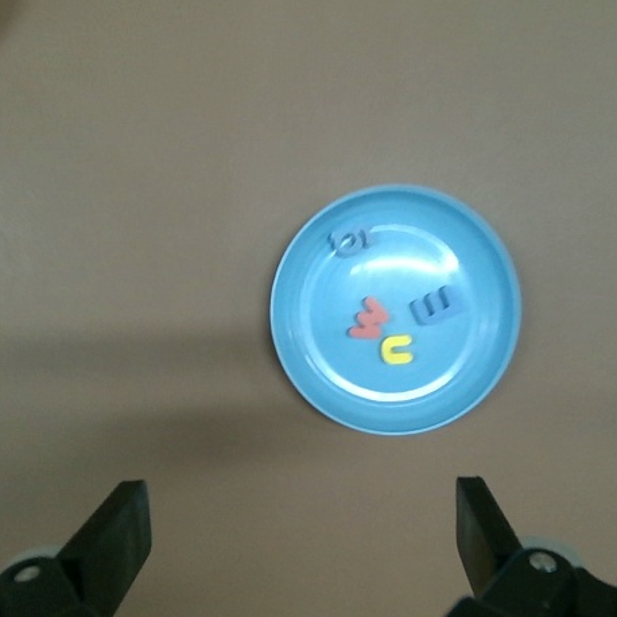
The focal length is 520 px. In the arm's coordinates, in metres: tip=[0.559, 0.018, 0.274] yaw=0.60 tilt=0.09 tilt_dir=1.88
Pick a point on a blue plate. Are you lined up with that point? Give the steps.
Blue plate: at (470, 361)
Where the gripper would land: (313, 361)
Gap right in the picture ≈ 0.129 m
Gap up in the picture ≈ -0.003 m
Picture right, in the arm's axes = (cos(yaw), sin(yaw)) = (cos(0.60), sin(0.60)) = (0.825, 0.565)
Picture up, in the arm's axes = (-sin(yaw), cos(yaw)) = (-0.565, 0.825)
Move = gap right * picture right + gap up * picture up = 0.129 * (0.825, 0.565) + (-0.003) * (-0.565, 0.825) = (0.108, 0.070) m
Goal = tip + move = (0.559, 0.018) + (0.108, 0.070) = (0.667, 0.088) m
Distance to move = sqrt(0.108^2 + 0.070^2) = 0.129 m
Lined up (within 0.02 m)? 0.129 >= 0.02, so no
